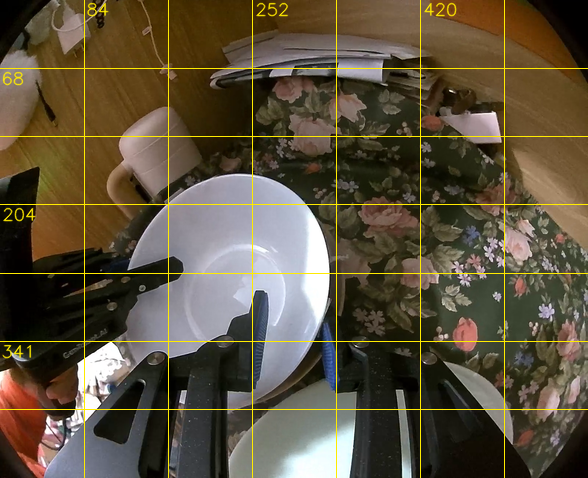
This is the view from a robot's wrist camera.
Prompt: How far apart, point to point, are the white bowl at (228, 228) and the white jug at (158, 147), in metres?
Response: 0.129 meters.

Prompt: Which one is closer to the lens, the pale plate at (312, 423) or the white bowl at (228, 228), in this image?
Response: The pale plate.

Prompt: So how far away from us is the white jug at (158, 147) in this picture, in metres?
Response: 0.194 meters.

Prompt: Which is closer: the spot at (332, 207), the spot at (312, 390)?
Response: The spot at (312, 390).

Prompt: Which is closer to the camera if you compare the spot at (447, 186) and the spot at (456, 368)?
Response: The spot at (456, 368).

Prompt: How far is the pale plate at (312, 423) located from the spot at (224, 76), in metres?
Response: 0.339 meters.

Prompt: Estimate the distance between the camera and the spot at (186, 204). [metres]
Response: 0.156 meters.

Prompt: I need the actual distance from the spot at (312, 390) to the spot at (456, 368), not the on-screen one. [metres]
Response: 0.091 meters.

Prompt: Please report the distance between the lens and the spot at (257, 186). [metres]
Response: 0.141 meters.

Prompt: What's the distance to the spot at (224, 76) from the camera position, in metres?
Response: 0.209 meters.

